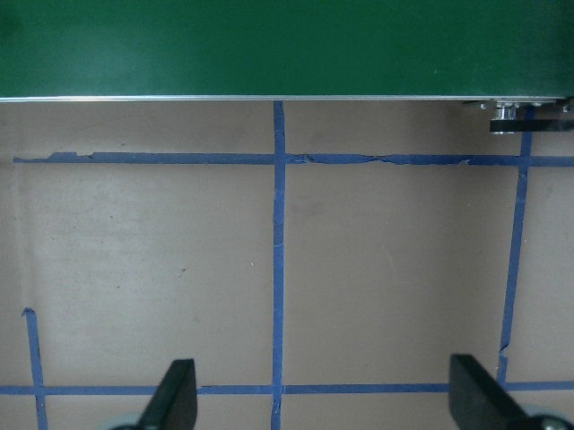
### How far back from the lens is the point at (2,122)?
Around 0.380 m

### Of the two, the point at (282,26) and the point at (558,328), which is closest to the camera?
The point at (282,26)

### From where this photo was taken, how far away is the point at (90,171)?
Around 0.390 m

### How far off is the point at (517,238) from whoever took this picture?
Around 0.415 m

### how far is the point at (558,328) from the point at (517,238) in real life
Around 0.110 m

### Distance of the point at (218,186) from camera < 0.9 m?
Yes

